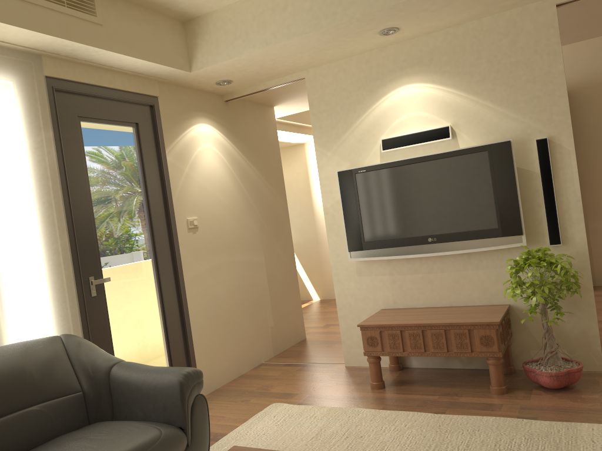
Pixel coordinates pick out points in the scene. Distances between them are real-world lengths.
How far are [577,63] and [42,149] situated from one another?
6.05 m

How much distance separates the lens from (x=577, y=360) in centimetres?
367

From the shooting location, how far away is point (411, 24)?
147 inches

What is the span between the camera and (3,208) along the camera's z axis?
9.77ft

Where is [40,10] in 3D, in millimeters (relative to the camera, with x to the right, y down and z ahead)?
(-1502, -1241, 3011)

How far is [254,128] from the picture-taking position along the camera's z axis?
17.7 feet

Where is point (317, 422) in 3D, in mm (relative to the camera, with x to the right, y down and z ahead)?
(105, 1286, 3400)

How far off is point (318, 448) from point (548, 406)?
1419 mm

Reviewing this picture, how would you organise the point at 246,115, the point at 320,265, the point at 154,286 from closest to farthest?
1. the point at 154,286
2. the point at 246,115
3. the point at 320,265

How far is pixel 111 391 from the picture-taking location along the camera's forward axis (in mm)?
2851

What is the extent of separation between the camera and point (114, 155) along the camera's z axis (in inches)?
150

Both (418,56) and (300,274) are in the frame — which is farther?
(300,274)

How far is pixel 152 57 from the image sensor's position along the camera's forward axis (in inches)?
148

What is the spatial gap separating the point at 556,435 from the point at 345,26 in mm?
2815

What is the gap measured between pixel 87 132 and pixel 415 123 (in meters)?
2.43

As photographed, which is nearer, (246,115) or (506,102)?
(506,102)

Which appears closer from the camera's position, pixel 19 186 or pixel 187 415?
pixel 187 415

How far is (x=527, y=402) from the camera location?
10.7 ft

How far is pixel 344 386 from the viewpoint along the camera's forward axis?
13.3ft

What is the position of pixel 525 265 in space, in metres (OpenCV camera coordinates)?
(1.45, 0.26, 3.35)

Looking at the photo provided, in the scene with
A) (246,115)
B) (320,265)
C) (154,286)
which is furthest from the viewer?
(320,265)

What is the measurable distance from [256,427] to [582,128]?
17.6 feet

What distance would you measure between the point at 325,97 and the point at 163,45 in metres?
1.38
